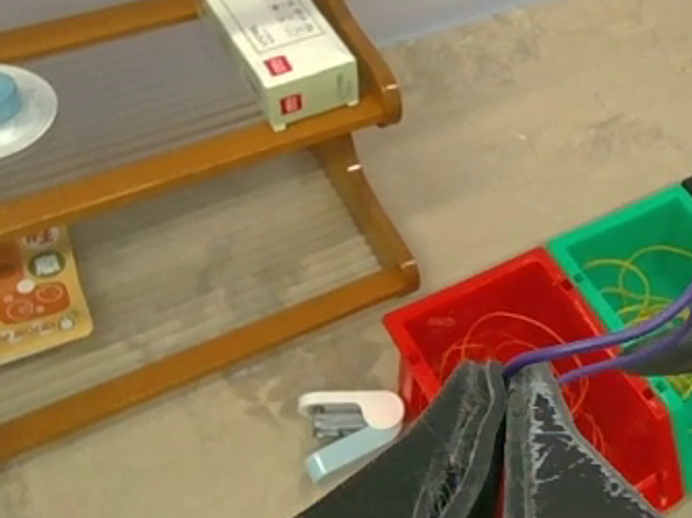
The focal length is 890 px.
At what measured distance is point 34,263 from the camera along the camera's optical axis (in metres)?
0.64

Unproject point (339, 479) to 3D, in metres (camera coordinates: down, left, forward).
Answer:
(0.137, 0.001, 0.570)

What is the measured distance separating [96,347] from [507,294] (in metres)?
0.27

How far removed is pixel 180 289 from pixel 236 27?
0.668 feet

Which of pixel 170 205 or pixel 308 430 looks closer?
pixel 308 430

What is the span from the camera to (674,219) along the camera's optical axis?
608 millimetres

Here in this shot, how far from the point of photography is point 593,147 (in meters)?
0.73

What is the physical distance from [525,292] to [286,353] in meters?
0.17

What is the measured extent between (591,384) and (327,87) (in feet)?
0.82

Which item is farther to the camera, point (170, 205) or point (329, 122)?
point (170, 205)

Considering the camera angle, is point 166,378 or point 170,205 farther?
point 170,205

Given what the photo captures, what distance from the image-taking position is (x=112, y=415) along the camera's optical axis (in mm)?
602

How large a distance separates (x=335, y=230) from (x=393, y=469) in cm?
58.8

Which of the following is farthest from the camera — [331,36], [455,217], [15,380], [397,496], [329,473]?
[455,217]

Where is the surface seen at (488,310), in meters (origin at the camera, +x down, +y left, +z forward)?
(0.033, -0.093, 0.571)

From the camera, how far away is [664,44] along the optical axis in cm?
80.7

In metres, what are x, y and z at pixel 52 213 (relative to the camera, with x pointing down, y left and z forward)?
(-0.024, 0.144, 0.494)

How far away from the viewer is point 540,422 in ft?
0.35

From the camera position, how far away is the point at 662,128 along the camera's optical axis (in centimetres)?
74.5

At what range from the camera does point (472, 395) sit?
12.1 cm

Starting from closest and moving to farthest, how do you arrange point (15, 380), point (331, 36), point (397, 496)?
1. point (397, 496)
2. point (331, 36)
3. point (15, 380)

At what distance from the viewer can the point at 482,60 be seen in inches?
31.09

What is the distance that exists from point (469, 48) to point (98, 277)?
37.0 cm
